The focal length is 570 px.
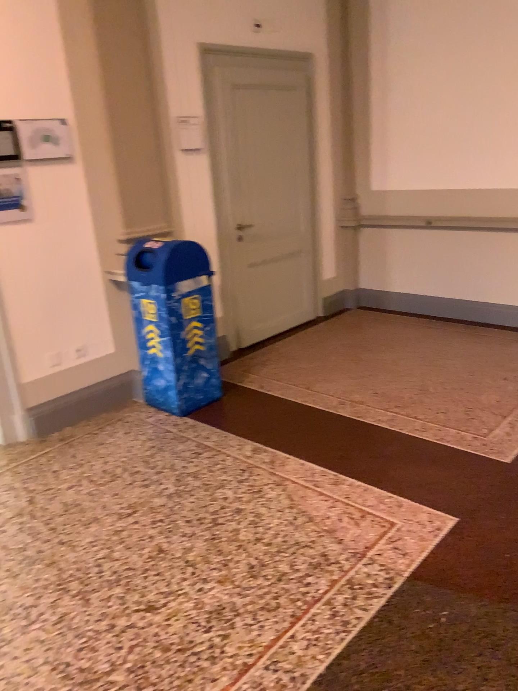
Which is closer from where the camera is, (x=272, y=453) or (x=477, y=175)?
(x=272, y=453)

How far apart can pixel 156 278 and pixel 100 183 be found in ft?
2.44

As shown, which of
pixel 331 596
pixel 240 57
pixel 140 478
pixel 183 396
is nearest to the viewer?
pixel 331 596

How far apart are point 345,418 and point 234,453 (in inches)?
28.4

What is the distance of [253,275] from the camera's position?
4.79 meters

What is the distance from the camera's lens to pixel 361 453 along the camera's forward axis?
2.99 meters

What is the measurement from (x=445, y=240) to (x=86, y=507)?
3.68 meters

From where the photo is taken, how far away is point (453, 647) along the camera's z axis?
71.1 inches

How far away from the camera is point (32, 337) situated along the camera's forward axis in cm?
341

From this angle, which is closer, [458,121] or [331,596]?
[331,596]

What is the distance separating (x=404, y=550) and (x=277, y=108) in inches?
145

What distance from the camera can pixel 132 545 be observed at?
2406 mm

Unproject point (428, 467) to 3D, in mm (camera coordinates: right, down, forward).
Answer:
(839, 632, 2816)

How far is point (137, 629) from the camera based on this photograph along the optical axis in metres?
1.98

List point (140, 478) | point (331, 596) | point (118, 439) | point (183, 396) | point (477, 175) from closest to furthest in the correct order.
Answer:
1. point (331, 596)
2. point (140, 478)
3. point (118, 439)
4. point (183, 396)
5. point (477, 175)

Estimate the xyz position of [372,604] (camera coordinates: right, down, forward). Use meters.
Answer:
(0.40, 0.93, 2.00)

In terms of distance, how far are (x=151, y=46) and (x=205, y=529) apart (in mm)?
2990

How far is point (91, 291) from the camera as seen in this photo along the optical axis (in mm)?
3689

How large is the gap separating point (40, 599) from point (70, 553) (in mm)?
258

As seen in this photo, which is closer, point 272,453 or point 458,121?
point 272,453

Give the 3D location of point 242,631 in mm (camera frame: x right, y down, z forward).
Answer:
(-51, 988, 1933)

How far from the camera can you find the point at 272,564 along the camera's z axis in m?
2.24

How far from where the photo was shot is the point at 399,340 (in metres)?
4.62
